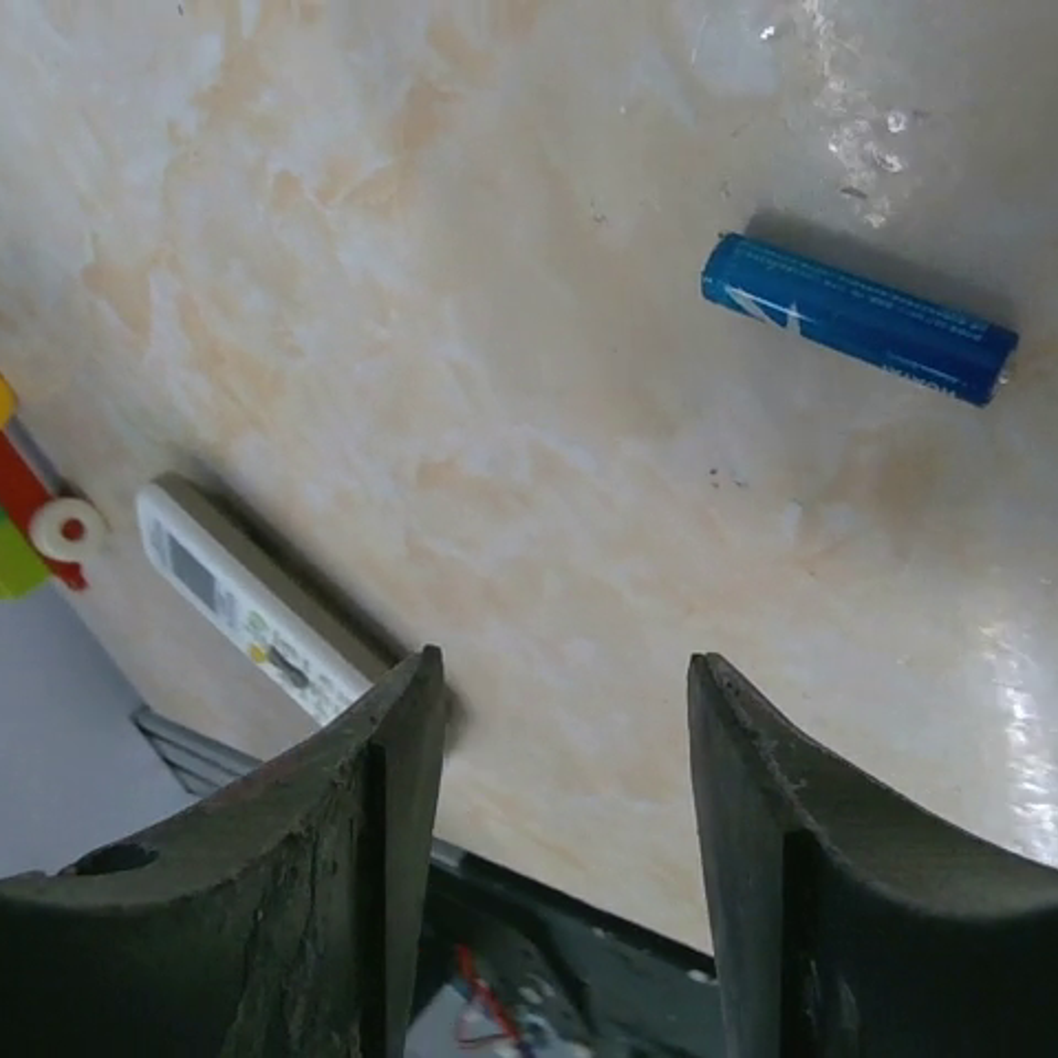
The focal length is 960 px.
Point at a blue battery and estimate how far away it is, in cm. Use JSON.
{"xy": [931, 342], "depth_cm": 12.1}
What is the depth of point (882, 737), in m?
0.186
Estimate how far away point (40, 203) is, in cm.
27.3
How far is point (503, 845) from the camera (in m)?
0.355
